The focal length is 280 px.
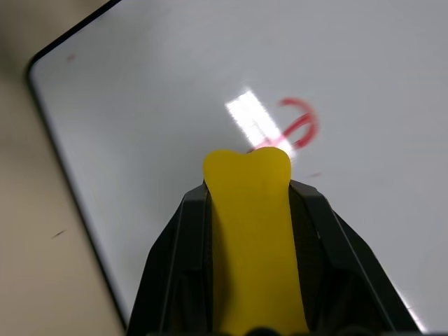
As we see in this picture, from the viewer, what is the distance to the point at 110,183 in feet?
0.44

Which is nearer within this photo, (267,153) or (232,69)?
(267,153)

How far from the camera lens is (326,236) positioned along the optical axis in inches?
2.62

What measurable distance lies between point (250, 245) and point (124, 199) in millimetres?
72

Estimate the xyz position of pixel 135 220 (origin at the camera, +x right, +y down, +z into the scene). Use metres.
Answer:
(-0.040, 0.025, 0.128)

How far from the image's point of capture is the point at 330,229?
0.07 meters

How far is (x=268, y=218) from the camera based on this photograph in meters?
0.09

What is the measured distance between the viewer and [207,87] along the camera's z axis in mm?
136

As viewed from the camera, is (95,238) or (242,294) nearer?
(242,294)

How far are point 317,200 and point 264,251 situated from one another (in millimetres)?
22

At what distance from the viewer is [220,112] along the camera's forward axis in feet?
0.43

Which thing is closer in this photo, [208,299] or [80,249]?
[208,299]

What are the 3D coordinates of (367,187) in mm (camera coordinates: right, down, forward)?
(60, 8, 112)

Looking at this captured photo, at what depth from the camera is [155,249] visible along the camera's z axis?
0.07m

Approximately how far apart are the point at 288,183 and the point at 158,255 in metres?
0.05

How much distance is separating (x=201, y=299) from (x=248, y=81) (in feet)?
0.34

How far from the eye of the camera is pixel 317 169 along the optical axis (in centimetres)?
11.8
